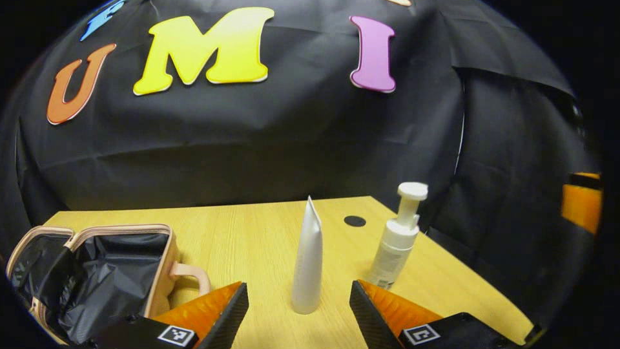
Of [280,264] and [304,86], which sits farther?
[304,86]

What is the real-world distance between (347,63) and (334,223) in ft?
1.53

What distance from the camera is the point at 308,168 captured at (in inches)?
20.93

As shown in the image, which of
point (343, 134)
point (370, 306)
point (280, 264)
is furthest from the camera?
point (343, 134)

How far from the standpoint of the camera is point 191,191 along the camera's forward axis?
0.46m

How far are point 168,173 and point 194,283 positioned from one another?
1.061ft

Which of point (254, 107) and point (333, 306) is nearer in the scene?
point (333, 306)

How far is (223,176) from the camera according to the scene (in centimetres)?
47.1

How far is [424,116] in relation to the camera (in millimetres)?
587

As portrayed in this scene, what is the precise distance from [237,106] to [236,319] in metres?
0.45

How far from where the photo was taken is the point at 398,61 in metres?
0.51

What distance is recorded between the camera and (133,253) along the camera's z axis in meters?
0.23

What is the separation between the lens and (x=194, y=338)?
0.05 m

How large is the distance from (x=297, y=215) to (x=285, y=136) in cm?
21.5

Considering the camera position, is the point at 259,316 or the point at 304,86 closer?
the point at 259,316

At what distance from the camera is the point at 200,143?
42.7cm

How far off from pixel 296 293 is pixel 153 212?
445mm

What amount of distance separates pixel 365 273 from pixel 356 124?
0.41 metres

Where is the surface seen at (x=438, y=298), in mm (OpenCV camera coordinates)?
(208, 210, 222)

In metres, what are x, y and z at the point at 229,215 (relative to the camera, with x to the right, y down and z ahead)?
(-0.188, 0.105, 0.446)

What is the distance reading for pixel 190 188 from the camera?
1.484ft

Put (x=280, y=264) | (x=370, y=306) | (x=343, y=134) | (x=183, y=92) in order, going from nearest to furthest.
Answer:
1. (x=370, y=306)
2. (x=280, y=264)
3. (x=183, y=92)
4. (x=343, y=134)

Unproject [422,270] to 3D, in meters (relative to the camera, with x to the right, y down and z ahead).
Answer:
(0.209, 0.189, 0.297)
